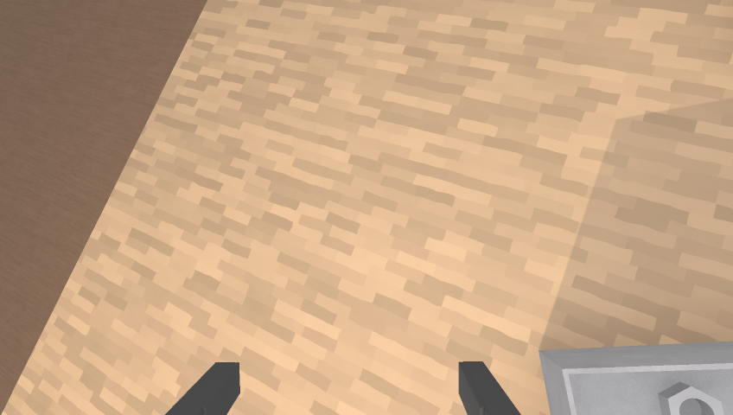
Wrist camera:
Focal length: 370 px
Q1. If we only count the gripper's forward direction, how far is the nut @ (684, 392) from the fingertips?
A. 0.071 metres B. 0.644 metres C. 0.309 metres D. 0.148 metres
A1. A

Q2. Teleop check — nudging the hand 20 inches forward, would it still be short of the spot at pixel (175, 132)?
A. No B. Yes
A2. A

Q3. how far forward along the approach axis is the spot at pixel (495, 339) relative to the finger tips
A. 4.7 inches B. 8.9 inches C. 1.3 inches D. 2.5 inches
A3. A

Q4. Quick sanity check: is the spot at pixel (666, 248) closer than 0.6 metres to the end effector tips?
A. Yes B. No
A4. A

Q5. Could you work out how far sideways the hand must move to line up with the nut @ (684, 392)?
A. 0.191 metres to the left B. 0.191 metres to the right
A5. B

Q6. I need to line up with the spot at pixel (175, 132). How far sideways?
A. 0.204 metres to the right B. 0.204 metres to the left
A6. B

